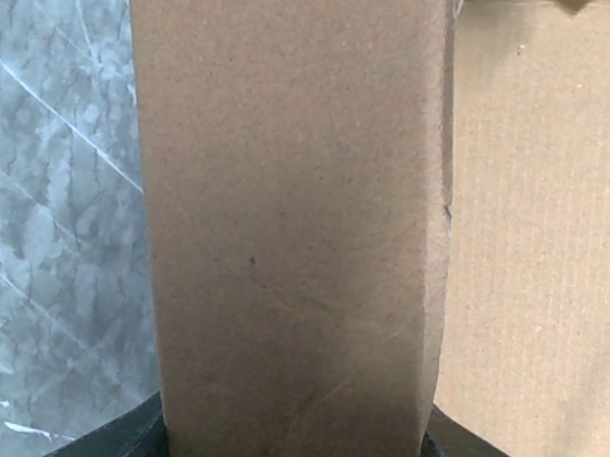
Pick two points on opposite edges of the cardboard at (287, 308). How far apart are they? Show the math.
Actual size ≈ 4.5 cm
Opposite edges: (156, 308), (441, 308)
Size in the image = 441 − 156 = 285 px
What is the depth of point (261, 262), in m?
0.09
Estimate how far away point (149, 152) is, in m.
0.09
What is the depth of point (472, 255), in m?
0.19
